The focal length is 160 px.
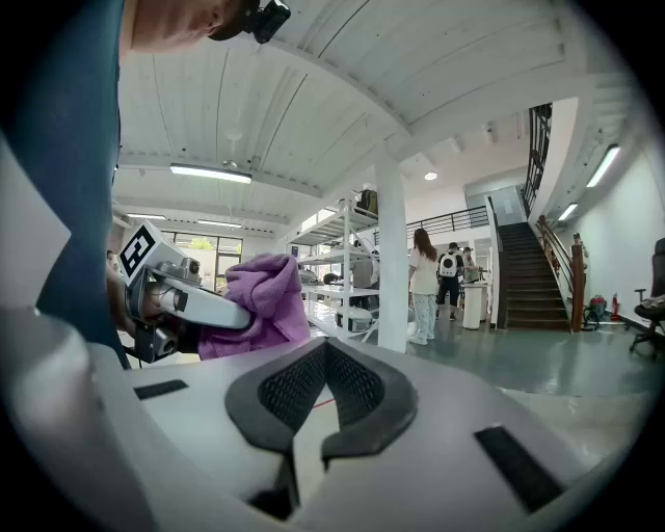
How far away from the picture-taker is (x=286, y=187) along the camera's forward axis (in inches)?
102.62

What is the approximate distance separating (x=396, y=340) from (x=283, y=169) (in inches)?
115.79

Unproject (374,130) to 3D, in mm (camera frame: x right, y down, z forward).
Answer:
(522, -1598, 1538)

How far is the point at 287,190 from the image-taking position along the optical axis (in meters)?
2.681

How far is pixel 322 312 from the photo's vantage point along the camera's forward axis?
2.430 meters

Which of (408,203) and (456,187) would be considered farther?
(408,203)

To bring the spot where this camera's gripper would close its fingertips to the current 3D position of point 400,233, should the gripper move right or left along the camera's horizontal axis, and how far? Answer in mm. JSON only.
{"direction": "right", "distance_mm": 747}

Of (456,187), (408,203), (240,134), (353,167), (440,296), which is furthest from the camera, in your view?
(408,203)

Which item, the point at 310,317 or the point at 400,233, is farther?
the point at 310,317

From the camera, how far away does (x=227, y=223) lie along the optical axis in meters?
3.860

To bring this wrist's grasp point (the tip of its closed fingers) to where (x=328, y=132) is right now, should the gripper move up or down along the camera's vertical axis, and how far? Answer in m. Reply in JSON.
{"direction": "up", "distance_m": 1.651}

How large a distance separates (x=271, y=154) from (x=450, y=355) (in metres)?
3.524

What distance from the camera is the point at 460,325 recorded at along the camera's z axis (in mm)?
2328

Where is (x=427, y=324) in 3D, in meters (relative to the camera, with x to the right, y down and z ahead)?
(1.277, 0.831, 1.818)

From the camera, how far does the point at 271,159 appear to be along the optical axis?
207.4 cm

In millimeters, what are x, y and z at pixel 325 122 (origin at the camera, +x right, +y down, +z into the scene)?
(-65, -1610, 1449)

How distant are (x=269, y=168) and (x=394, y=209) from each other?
82.28 inches

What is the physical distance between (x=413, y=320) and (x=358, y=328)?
216.3cm

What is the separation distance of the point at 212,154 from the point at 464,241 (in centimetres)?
817.6

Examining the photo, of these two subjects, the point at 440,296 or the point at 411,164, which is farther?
the point at 411,164

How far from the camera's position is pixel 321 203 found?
3077mm

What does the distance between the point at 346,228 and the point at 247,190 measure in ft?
8.852

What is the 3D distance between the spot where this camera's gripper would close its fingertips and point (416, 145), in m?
2.142

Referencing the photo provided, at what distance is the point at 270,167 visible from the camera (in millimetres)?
2268

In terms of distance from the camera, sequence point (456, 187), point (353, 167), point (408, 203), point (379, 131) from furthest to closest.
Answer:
point (408, 203) > point (456, 187) > point (353, 167) > point (379, 131)

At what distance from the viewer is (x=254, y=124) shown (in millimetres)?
1378

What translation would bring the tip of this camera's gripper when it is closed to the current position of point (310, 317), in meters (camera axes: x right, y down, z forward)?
(-0.292, 0.724, 2.020)
